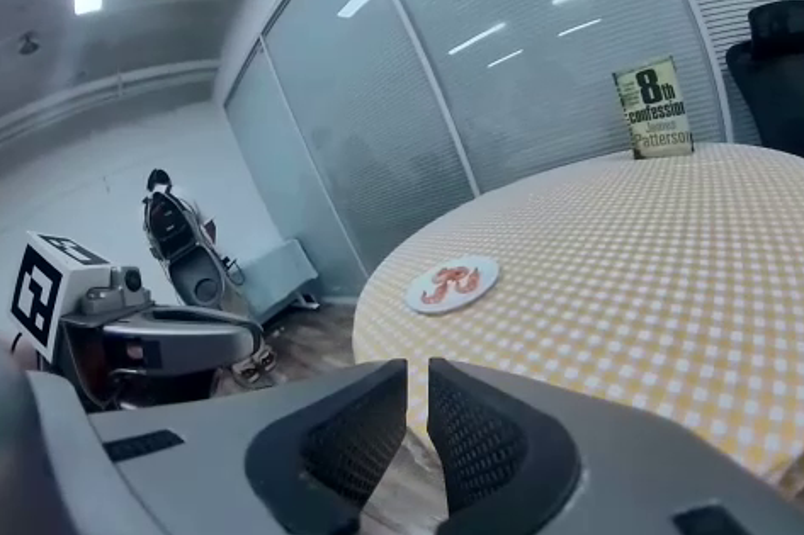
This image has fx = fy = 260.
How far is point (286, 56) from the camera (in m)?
1.452
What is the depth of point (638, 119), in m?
0.528
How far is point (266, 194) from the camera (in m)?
2.332
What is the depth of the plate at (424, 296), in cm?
40.1
